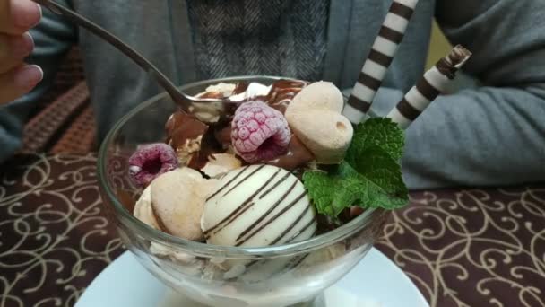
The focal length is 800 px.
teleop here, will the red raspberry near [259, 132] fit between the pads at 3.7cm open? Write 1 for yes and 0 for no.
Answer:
1
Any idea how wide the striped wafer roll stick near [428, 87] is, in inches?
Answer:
Roughly 0.4in.
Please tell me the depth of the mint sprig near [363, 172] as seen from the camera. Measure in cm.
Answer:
Roughly 31.8cm.
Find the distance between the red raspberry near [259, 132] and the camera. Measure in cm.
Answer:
Roughly 29.7cm.
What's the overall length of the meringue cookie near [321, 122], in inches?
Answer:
Roughly 1.3in.
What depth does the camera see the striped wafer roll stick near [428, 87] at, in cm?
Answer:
Roughly 31.7cm.
